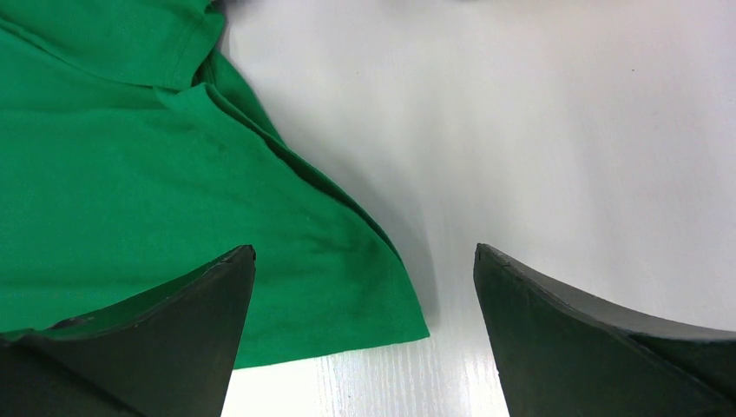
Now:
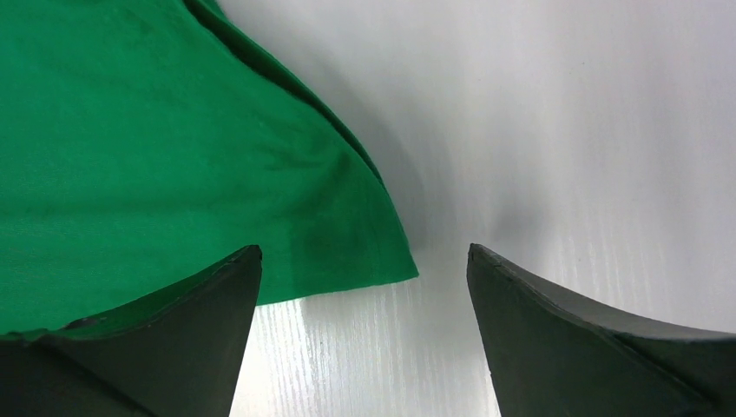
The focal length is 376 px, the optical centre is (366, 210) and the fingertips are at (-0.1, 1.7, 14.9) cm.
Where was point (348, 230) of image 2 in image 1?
[374, 299]
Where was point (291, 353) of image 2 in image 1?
[324, 405]
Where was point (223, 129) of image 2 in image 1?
[278, 222]
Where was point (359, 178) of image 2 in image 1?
[384, 259]
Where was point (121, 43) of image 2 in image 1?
[203, 158]
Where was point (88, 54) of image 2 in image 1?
[178, 165]
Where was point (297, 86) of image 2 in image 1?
[338, 194]
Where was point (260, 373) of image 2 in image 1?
out of view
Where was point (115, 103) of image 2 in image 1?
[195, 202]
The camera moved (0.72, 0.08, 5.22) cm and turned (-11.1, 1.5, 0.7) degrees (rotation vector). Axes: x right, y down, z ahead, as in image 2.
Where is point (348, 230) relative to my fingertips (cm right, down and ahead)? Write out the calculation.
Same point in image 1: (374, 299)
Lens distortion: small
Corrected for the turn = (374, 299) rotated by (11.1, -1.5, -0.7) degrees = (365, 225)
Disparity in x = 365 - 348 = 17 px
Pixels from centre = 365 - 366 = -1 px
Depth = (focal length * move right - pixels from centre * move ahead) / disparity = (376 * 0.72 - (-1) * 5.22) / 17 = (270.72 - (-5.22)) / 17 = 275.94 / 17 = 16.2 cm
Right of the camera = (x - centre x) * depth / focal length = (348 - 366) * 16.2 / 376 = -0.8 cm
Down from the camera = (y - centre y) * depth / focal length = (230 - 210) * 16.2 / 376 = 0.9 cm
From the fingertips = (right, down, depth) - fingertips = (-0.8, 0.9, 16.2) - (-0.1, 1.7, 14.9) = (-0.7, -0.8, 1.3) cm
Between the fingers? maybe
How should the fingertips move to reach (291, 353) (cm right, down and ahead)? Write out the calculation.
Same point in image 1: (324, 405)
Lens distortion: small
Corrected for the turn = (324, 405) rotated by (11.1, -1.5, -0.7) degrees = (319, 321)
Disparity in y = 321 - 353 = -32 px
Pixels from centre = 321 - 210 = 111 px
Depth = (focal length * move down - pixels from centre * move ahead) / disparity = (376 * 0.08 - 111 * 5.22) / (-32) = (30.08 - 579.42) / (-32) = -549.34 / (-32) = 17.2 cm
Right of the camera = (x - centre x) * depth / focal length = (291 - 366) * 17.2 / 376 = -3.4 cm
Down from the camera = (y - centre y) * depth / focal length = (353 - 210) * 17.2 / 376 = 6.5 cm
From the fingertips = (right, down, depth) - fingertips = (-3.4, 6.5, 17.2) - (-0.1, 1.7, 14.9) = (-3.3, 4.8, 2.3) cm
Between the fingers? no
